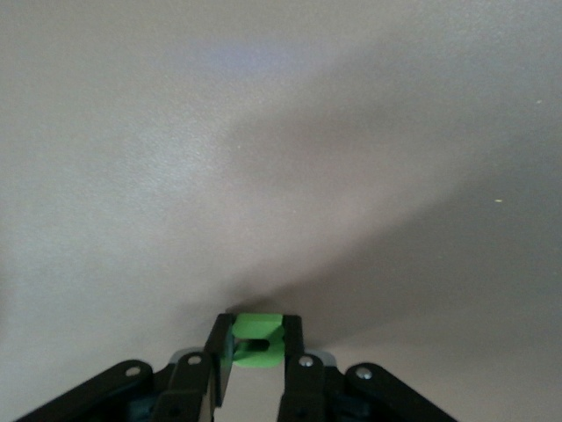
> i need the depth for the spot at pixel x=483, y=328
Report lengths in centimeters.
15.1
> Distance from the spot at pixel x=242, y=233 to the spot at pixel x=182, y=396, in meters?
0.073
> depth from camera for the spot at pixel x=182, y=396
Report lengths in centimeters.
9.3
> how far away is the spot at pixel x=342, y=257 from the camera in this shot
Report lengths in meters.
0.150
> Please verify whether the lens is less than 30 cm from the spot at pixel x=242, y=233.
yes
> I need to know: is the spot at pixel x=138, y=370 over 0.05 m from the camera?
yes
